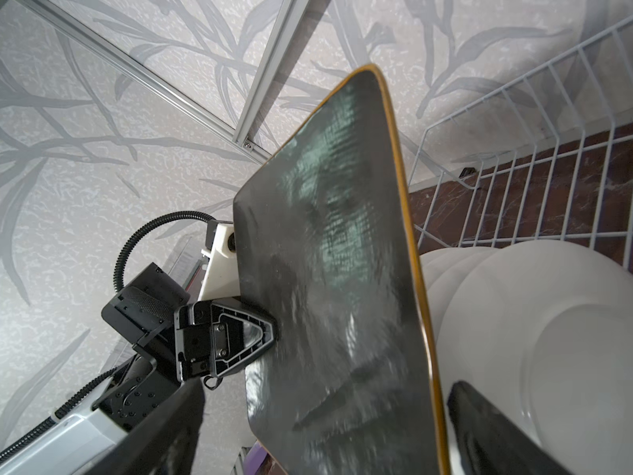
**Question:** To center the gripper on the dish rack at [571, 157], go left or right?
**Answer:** Right

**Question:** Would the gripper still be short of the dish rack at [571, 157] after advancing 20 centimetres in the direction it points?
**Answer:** Yep

